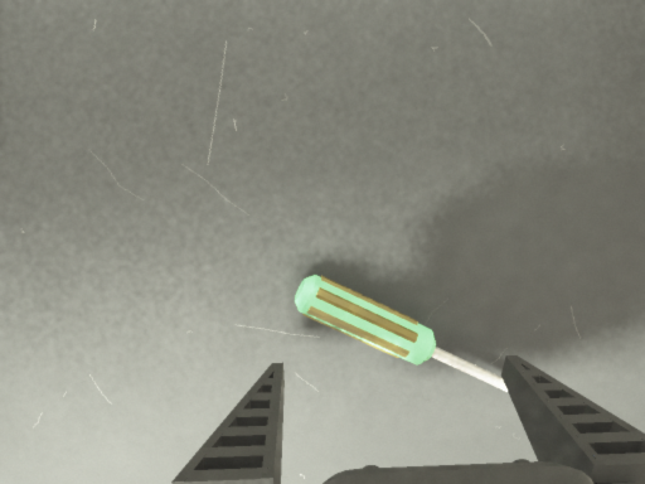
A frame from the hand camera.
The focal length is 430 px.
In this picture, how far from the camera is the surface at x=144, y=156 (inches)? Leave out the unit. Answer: 6.0
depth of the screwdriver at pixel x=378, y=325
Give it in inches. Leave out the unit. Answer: 6.2
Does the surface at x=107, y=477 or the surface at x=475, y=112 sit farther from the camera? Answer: surface at x=107, y=477
